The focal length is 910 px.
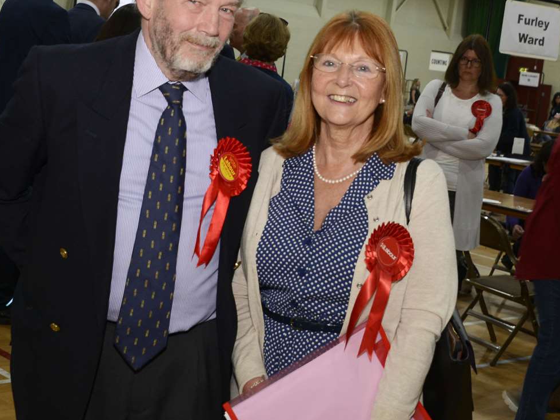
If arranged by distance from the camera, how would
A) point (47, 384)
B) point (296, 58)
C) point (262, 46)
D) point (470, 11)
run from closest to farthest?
point (47, 384) < point (262, 46) < point (296, 58) < point (470, 11)

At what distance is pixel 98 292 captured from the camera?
180cm

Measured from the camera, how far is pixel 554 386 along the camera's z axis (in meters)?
4.07

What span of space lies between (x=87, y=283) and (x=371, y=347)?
597 mm

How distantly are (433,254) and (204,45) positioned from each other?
2.12 ft

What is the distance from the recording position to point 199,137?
1.94 metres

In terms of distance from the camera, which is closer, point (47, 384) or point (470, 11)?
point (47, 384)

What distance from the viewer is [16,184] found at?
1.93 meters

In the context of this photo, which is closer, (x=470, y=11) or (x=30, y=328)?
(x=30, y=328)

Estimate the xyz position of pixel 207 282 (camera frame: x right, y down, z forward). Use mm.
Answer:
(-154, 153, 1949)

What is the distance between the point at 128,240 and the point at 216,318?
271mm

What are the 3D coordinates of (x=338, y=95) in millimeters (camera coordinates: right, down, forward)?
(129, -252, 2000)

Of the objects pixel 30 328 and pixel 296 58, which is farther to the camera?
pixel 296 58

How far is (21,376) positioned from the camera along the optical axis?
76.0 inches

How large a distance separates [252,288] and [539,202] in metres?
2.25

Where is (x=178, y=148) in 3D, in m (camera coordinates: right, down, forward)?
(-0.21, -0.13, 1.86)

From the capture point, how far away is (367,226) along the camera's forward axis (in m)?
1.98

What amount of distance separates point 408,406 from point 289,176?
57 centimetres

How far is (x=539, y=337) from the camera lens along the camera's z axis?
13.3ft

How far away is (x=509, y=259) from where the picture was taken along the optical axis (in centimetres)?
678

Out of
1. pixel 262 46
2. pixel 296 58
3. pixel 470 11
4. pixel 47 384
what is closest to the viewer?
pixel 47 384

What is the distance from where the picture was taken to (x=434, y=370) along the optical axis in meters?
2.07

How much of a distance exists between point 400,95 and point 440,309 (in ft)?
1.54
